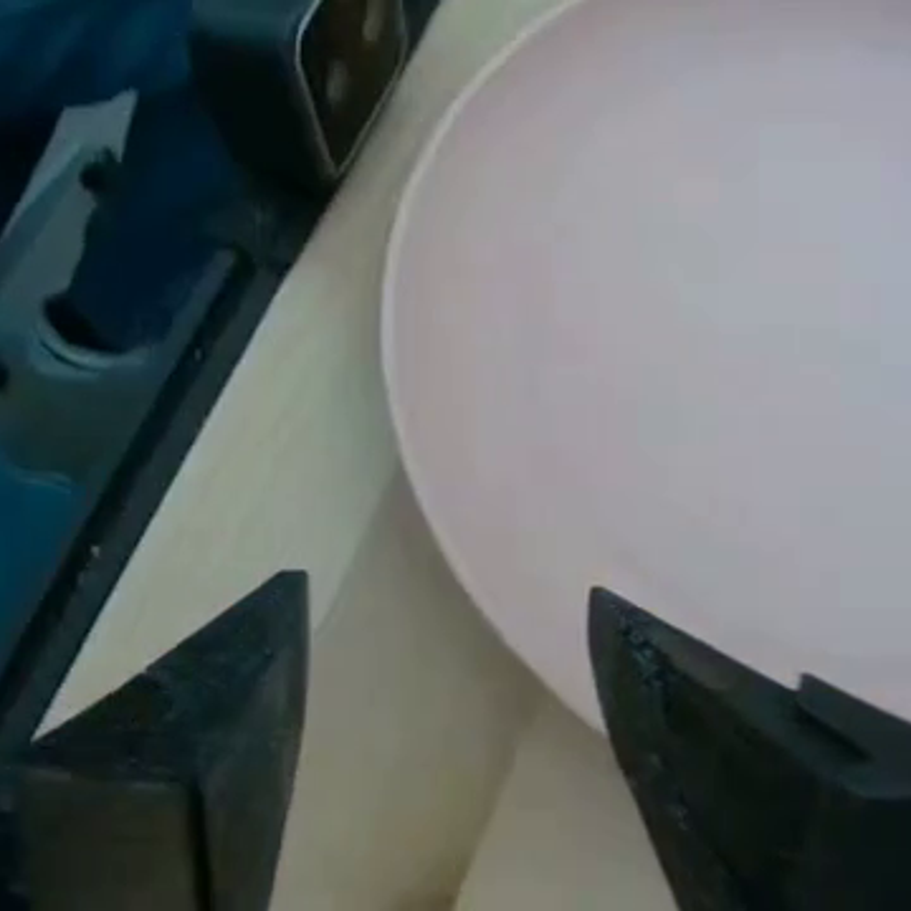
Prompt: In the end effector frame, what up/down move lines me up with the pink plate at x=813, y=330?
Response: up 1.9 cm

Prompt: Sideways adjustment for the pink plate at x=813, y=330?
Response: right 9.1 cm

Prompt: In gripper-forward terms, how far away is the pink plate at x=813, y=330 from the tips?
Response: approximately 8.5 cm

